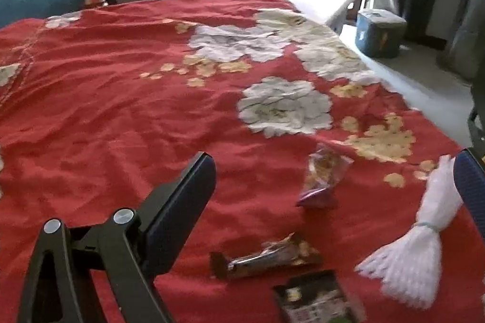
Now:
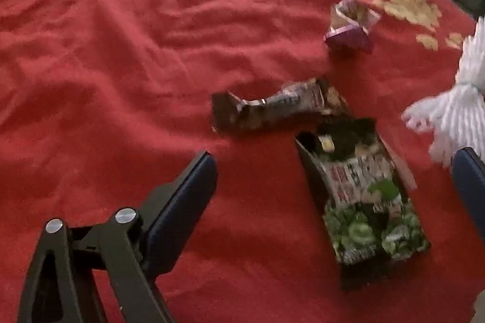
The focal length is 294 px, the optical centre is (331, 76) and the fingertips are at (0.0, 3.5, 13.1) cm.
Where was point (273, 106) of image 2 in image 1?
[255, 262]
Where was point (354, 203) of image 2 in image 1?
out of view
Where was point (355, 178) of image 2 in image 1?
[316, 316]
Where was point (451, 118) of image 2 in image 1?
[397, 269]
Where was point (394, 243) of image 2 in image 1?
out of view
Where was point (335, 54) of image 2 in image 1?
[307, 209]
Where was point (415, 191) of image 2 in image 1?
[364, 322]
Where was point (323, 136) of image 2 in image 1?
[292, 289]
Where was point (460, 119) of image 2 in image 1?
[406, 268]
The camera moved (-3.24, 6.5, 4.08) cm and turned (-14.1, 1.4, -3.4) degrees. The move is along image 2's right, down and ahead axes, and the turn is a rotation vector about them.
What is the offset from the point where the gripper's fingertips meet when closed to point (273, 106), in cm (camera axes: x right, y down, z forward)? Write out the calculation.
In image 1: (255, 262)
Lens distortion: too large to triangulate
Depth by eye: about 15.0 cm
Right of the camera = (x - centre x) * depth / focal length = (273 - 331) * 15.0 / 294 = -3.0 cm
Down from the camera = (y - centre y) * depth / focal length = (106 - 76) * 15.0 / 294 = 1.5 cm
Offset = (right, down, depth) - fingertips = (-3.0, 1.5, 15.0) - (0.0, 3.5, 13.1) = (-3.0, -2.0, 1.9) cm
Between the fingers? no
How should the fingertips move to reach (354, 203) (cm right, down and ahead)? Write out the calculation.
In image 1: out of view, so can't triangulate
Depth by eye: about 11.9 cm
Right of the camera: about 1.0 cm
Down from the camera: about 5.5 cm
Offset = (right, down, depth) - fingertips = (1.0, 5.5, 11.9) - (0.0, 3.5, 13.1) = (1.0, 2.0, -1.2) cm
Between the fingers? maybe
